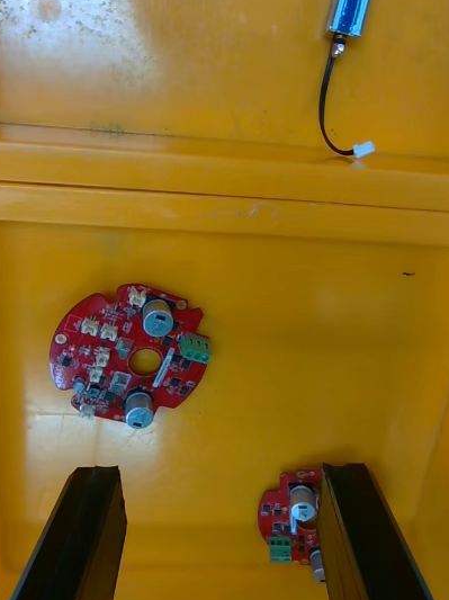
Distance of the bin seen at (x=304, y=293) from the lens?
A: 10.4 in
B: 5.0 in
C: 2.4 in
A: 10.4 in
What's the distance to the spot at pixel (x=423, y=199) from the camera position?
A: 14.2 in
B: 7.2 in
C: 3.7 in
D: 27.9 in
B: 7.2 in
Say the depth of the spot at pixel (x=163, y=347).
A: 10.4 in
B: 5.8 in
A: 10.4 in
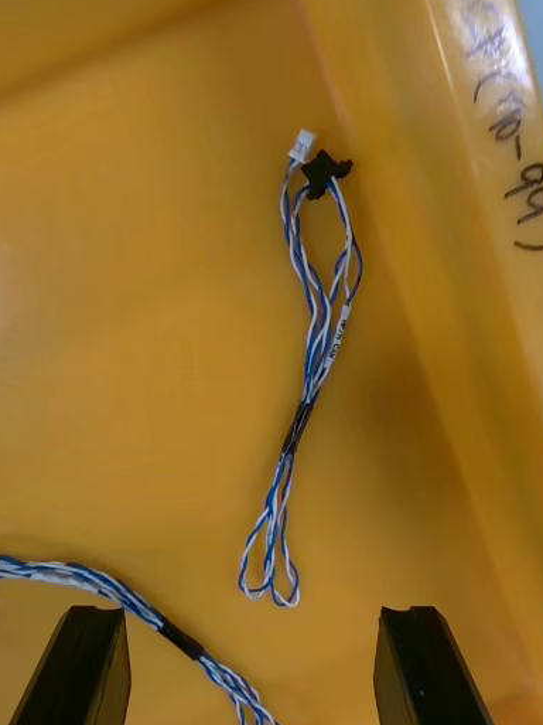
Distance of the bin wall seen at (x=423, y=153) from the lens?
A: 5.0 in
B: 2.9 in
A: 5.0 in
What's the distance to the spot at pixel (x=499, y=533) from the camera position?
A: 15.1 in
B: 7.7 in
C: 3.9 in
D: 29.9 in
B: 7.7 in
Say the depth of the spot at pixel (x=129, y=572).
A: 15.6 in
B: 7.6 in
B: 7.6 in
